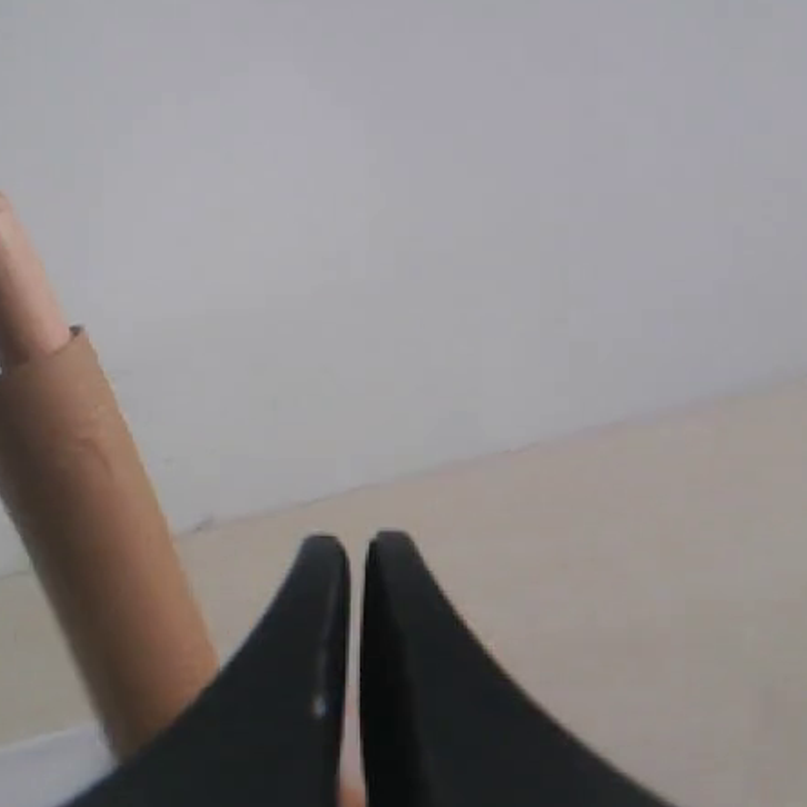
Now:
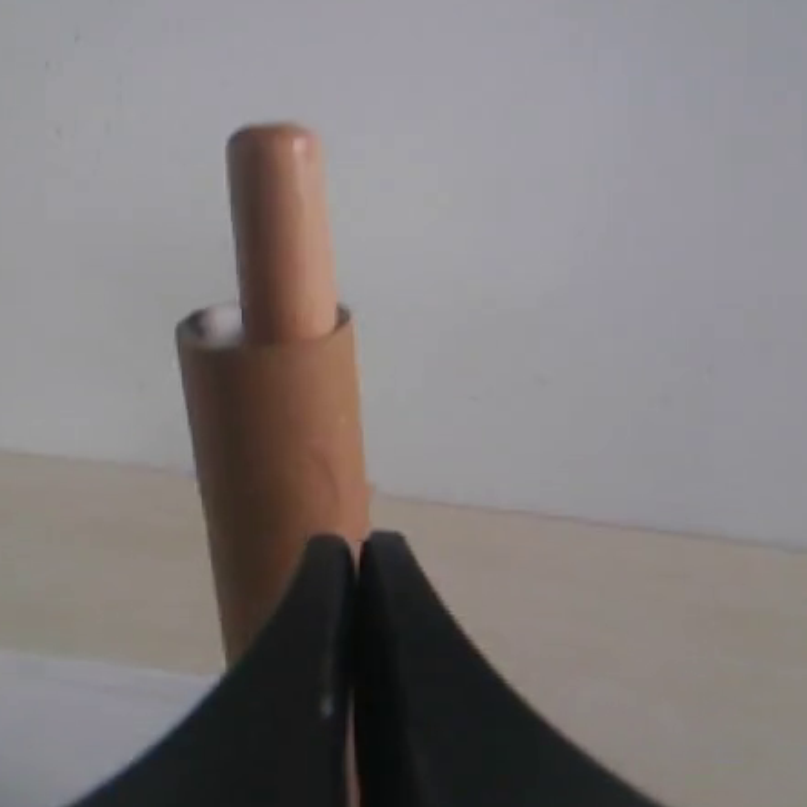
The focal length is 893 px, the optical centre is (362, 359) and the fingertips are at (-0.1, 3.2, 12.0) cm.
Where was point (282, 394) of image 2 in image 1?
[42, 399]
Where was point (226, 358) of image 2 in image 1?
out of view
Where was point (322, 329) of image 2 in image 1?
[59, 343]
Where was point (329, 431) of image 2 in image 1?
[91, 421]
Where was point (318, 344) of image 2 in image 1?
[59, 355]
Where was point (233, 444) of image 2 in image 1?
[18, 452]
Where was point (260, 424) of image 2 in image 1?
[33, 428]
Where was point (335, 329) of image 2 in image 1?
[71, 341]
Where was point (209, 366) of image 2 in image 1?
out of view
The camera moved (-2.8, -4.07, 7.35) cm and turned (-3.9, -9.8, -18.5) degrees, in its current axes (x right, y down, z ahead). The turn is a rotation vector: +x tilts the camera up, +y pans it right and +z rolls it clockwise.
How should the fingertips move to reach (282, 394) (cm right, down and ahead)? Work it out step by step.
Match in image 1: (42, 399)
Lens distortion: small
Without the rotation = (42, 399) rotated by (3.9, 9.8, 18.5) degrees = (216, 263)
Shift in y = 263 - 394 = -131 px
Pixels from centre = 263 - 359 = -96 px
Depth = (focal length × move down - pixels from centre × move ahead) / shift = (893 × (-4.07) - (-96) × 7.35) / (-131) = (-3634.51 - (-705.6)) / (-131) = -2928.91 / (-131) = 22.4 cm
Right of the camera = (x - centre x) × depth / focal length = (282 - 362) × 22.4 / 893 = -2.0 cm
Down from the camera = (y - centre y) × depth / focal length = (394 - 359) × 22.4 / 893 = 0.9 cm
From the fingertips = (right, down, depth) - fingertips = (-2.0, 0.9, 22.4) - (-0.1, 3.2, 12.0) = (-1.9, -2.3, 10.4) cm
Would closing now pinch that exact spot? no
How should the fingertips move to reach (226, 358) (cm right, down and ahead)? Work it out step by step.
Match in image 1: out of view, so can't triangulate
Depth ≈ 22.4 cm
Right of the camera = (x - centre x) × depth / focal length = (226 - 362) × 22.4 / 893 = -3.4 cm
Down from the camera = (y - centre y) × depth / focal length = (358 - 359) × 22.4 / 893 = 0.0 cm
From the fingertips = (right, down, depth) - fingertips = (-3.4, 0.0, 22.4) - (-0.1, 3.2, 12.0) = (-3.3, -3.2, 10.4) cm
Would closing now pinch that exact spot? no
